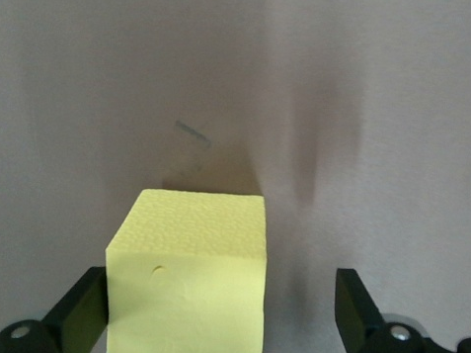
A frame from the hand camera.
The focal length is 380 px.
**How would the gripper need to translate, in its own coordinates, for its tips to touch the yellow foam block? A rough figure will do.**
Left 1cm / up 3cm / back 3cm.

